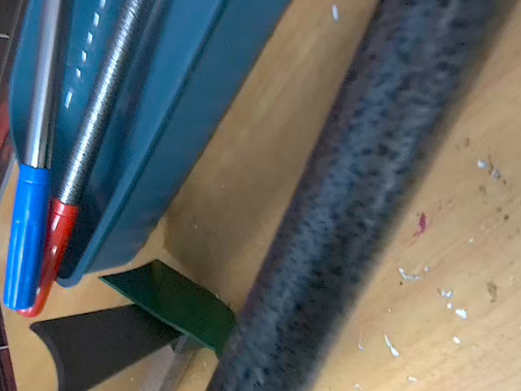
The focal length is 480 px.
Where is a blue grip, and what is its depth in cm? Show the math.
Pixel: (34, 180)
Edges: (19, 310), (36, 168)
Apparent span = sqrt((36 - 19)^2 + (310 - 168)^2) = 143 px
True span ≈ 11.0 cm
Distance = focal length * true span / apparent span = 480 * 11.0 / 143 = 36.9 cm
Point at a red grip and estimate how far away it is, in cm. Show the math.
Pixel: (62, 212)
Edges: (31, 316), (66, 205)
Apparent span = sqrt((66 - 31)^2 + (316 - 205)^2) = 116 px
True span ≈ 10.3 cm
Distance = focal length * true span / apparent span = 480 * 10.3 / 116 = 42.6 cm
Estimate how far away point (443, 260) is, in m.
0.23
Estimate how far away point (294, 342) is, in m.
0.11
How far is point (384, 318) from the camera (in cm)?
25.7
